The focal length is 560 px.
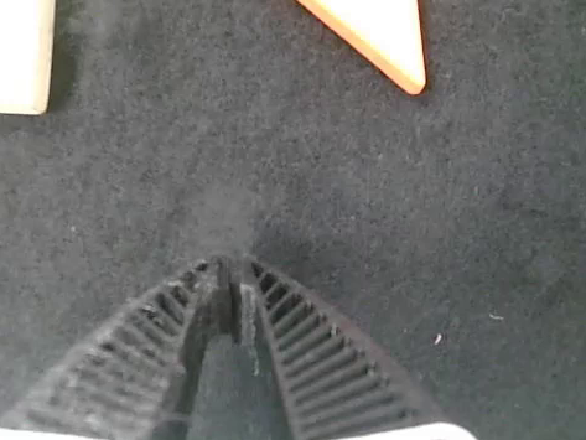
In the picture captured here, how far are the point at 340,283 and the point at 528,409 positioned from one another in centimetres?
5.7

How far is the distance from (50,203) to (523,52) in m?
0.12

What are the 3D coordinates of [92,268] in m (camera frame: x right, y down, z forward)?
(-0.048, 0.012, 0.134)

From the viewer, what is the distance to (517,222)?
14.2 centimetres

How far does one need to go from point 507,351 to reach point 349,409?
0.248 ft

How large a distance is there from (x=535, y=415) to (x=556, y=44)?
92 mm

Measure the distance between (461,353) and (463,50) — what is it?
75mm

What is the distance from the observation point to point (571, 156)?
14.3 cm

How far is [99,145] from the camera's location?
134 mm

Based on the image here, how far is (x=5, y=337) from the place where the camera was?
13.3cm

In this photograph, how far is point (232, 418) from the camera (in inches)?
5.39

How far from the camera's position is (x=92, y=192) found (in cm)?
13.4

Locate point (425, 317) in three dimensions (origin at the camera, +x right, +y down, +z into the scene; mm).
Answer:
(33, 24, 144)

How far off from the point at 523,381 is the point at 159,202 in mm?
100

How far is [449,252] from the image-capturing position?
145 mm

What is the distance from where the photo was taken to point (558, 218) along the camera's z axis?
14.3cm

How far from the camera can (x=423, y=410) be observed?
8.5 centimetres

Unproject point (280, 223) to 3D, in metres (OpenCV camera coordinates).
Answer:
(-0.003, 0.001, 0.138)
